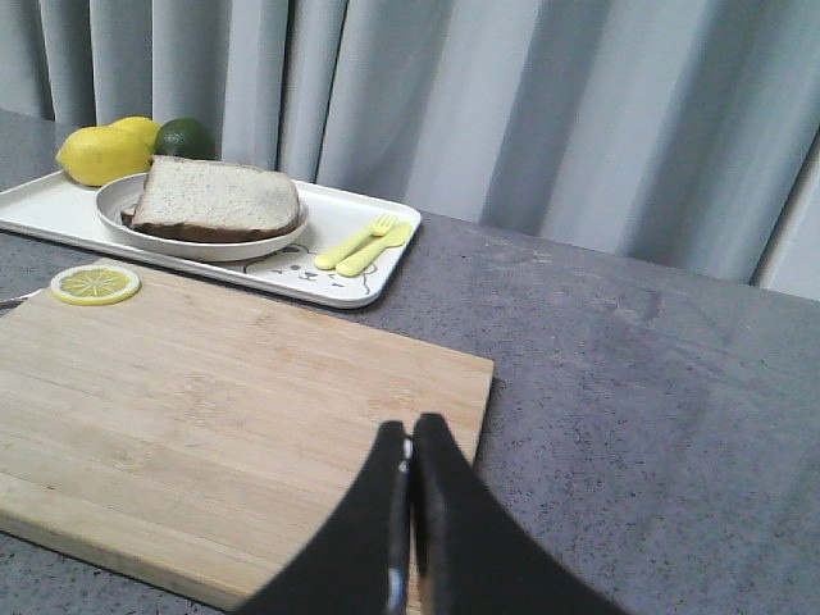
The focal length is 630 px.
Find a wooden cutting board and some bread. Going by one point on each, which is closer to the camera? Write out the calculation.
Wooden cutting board: pixel (188, 423), depth ≈ 35.8 cm
Bread: pixel (203, 201), depth ≈ 56.8 cm
Compare the depths: 35.8 < 56.8
Answer: wooden cutting board
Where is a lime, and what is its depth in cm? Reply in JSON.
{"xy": [183, 137], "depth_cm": 71.1}
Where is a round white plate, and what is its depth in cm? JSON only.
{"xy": [118, 195], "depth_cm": 62.2}
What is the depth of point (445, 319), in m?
0.550
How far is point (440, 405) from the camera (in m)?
0.409
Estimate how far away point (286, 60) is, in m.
0.777
